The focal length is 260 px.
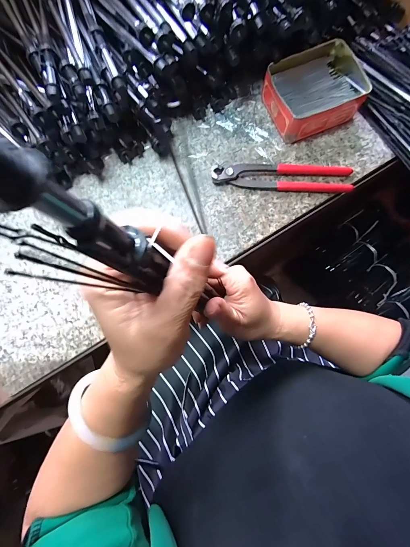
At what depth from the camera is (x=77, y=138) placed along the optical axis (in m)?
0.31

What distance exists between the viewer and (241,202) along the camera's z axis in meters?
0.38

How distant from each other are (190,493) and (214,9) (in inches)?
20.09

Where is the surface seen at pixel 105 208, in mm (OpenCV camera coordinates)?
(-144, -94, 378)

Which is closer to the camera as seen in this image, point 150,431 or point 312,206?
point 312,206

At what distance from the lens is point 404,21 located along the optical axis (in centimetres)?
43.7

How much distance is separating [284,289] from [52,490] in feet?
3.43

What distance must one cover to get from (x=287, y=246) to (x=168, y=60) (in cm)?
84.1

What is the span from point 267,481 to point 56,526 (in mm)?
171

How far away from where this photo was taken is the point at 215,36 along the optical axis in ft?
1.05

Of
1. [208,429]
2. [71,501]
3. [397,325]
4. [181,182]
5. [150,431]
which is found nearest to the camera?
[71,501]

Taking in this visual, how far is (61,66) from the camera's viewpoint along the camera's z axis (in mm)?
318

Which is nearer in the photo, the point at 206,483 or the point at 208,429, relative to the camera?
the point at 206,483

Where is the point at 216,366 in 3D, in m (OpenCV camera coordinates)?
(0.019, 0.152, 0.427)

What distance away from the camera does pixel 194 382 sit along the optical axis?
462 millimetres

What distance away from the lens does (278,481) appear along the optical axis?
0.20 metres

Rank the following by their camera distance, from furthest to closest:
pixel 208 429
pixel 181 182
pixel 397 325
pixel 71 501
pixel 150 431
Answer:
pixel 150 431 → pixel 181 182 → pixel 208 429 → pixel 397 325 → pixel 71 501

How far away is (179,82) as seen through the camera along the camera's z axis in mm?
344

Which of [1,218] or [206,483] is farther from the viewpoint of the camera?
[1,218]

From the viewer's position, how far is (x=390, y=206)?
0.95 meters

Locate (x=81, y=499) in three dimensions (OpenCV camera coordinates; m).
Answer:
(-0.101, 0.184, 0.214)

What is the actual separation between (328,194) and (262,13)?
9.15 inches

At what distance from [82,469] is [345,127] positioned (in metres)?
0.53
